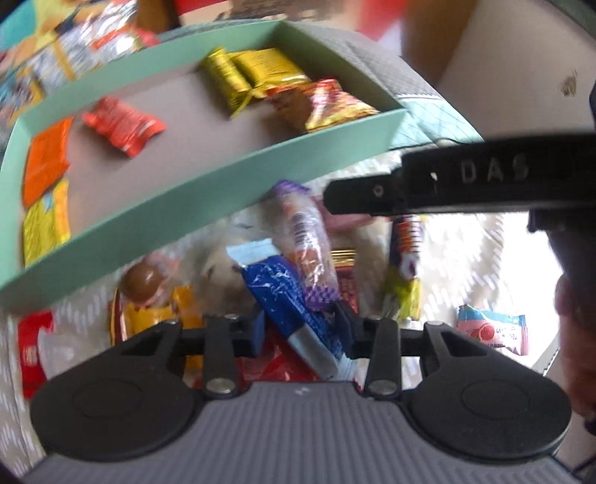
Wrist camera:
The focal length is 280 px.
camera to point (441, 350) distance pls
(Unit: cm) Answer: Point (441, 350) sits 7.3 centimeters from the camera.
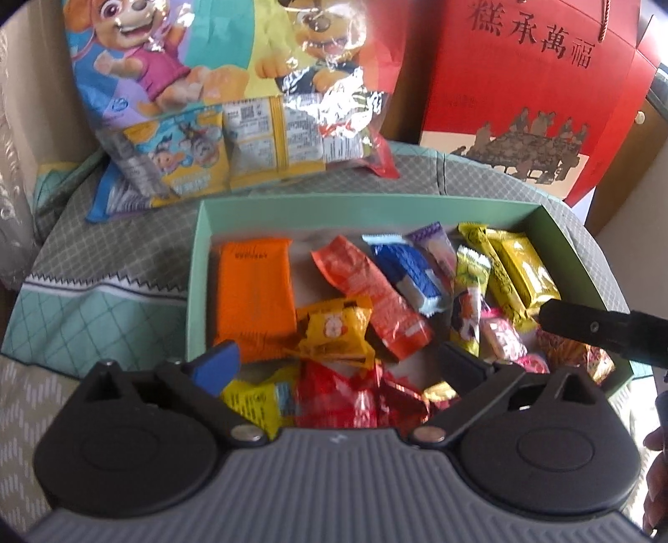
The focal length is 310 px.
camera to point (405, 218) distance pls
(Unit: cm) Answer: Point (405, 218) sits 30.0 centimeters from the camera.
